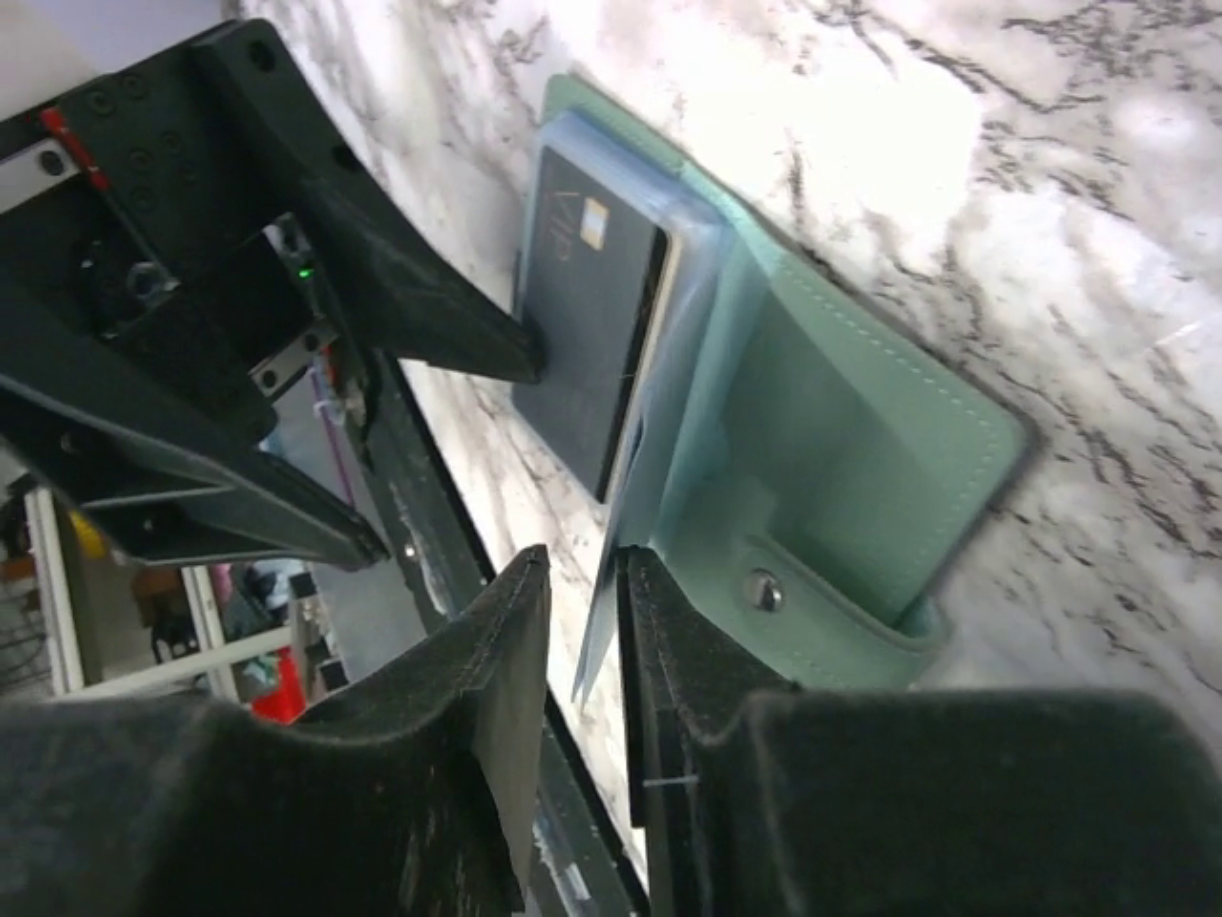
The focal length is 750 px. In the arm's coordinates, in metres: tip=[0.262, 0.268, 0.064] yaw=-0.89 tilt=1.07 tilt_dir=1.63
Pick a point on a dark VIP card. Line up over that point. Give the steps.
Dark VIP card: pixel (596, 266)
Spot straight below the gripper: (767, 507)
Gap right in the image ≈ -0.049 m
Gap up in the image ≈ 0.052 m
Image right, in the arm's axes = (cos(yaw), sin(yaw)) = (cos(-0.89), sin(-0.89)) = (0.629, -0.777)
Image up, in the arm's axes = (-sin(yaw), cos(yaw)) = (0.777, 0.629)
Move = gap right × image right + gap up × image up = -0.049 × (0.629, -0.777) + 0.052 × (0.777, 0.629) = (0.010, 0.071) m
Goal = tip + move = (0.262, 0.268) + (0.010, 0.071) = (0.272, 0.339) m
Distance to move = √(0.010² + 0.071²) = 0.072 m
Already lined up (within 0.02 m)? 0.072 ≥ 0.02, so no
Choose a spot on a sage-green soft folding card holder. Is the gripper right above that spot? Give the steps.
Sage-green soft folding card holder: pixel (829, 463)
Spot straight below the gripper: (767, 507)
Gap right in the image ≈ 0.016 m
Gap up in the image ≈ 0.015 m
Image right, in the arm's axes = (cos(yaw), sin(yaw)) = (cos(-0.89), sin(-0.89)) = (0.629, -0.777)
Image up, in the arm's axes = (-sin(yaw), cos(yaw)) = (0.777, 0.629)
Move = gap right × image right + gap up × image up = 0.016 × (0.629, -0.777) + 0.015 × (0.777, 0.629) = (0.022, -0.003) m
Goal = tip + move = (0.262, 0.268) + (0.022, -0.003) = (0.284, 0.265) m
Distance to move = √(0.022² + (-0.003)²) = 0.022 m
Lined up (within 0.02 m)? 0.022 ≥ 0.02, so no
